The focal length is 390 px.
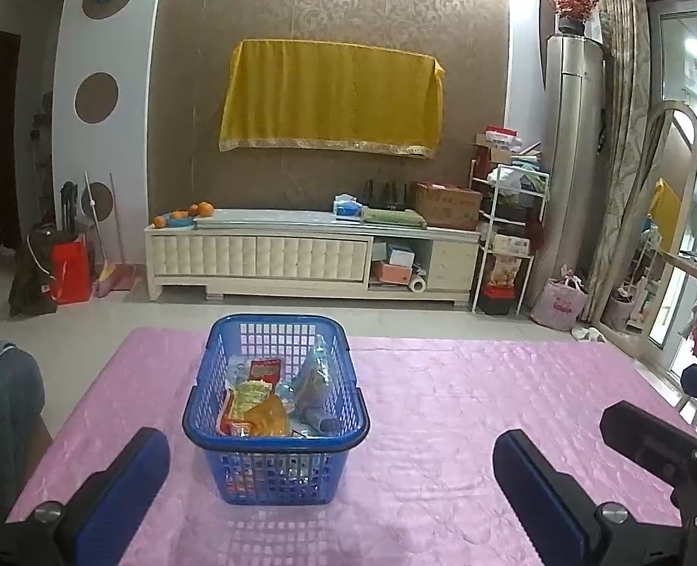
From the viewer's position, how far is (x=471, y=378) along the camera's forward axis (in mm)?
628

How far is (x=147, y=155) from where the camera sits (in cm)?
177.4

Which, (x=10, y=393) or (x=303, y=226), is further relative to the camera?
(x=303, y=226)

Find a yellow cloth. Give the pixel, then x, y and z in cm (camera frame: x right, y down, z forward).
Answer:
(333, 95), at (-6.6, -93.2, 174.5)

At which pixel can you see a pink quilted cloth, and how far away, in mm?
(454,430), 500 mm

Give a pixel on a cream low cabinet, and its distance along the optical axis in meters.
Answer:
(311, 255), 1.749 meters

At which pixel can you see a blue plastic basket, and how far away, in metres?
[276,448], 0.290 metres

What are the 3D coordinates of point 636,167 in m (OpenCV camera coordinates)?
(1.559, -0.663, 1.571)

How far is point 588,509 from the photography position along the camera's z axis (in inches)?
2.48

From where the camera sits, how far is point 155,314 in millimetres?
1579

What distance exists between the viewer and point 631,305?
1.911 m

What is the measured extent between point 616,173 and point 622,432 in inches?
85.11

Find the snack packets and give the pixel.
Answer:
(261, 405)

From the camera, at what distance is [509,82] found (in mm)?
1860

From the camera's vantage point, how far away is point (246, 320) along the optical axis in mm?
502

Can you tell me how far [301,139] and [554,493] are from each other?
6.282ft

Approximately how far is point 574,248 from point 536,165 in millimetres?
506

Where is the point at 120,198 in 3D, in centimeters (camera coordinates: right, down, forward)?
(-122.0, -48.2, 177.9)

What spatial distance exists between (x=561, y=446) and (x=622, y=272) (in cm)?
202.0

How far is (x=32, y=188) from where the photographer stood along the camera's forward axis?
2.208 m

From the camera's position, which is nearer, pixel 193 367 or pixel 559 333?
pixel 193 367

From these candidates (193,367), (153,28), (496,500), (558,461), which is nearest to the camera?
(496,500)
